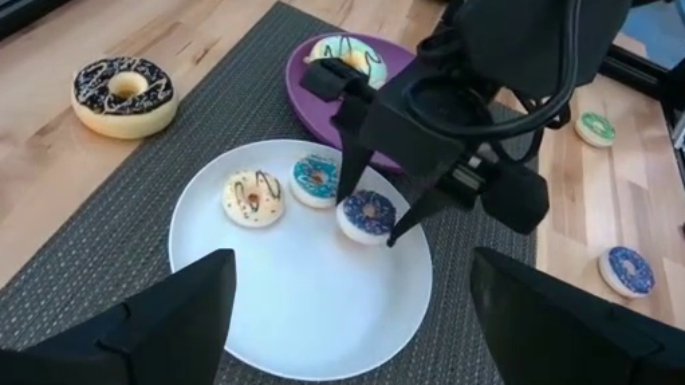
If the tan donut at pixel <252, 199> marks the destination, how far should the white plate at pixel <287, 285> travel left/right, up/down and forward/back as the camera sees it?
28 mm left, 62 mm up, 18 mm forward
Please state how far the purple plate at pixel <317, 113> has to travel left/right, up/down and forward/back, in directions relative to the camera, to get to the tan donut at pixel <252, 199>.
49 mm left, 83 mm down, 93 mm back
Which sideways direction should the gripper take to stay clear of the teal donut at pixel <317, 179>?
right
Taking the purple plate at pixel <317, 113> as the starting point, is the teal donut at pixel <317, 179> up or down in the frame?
down
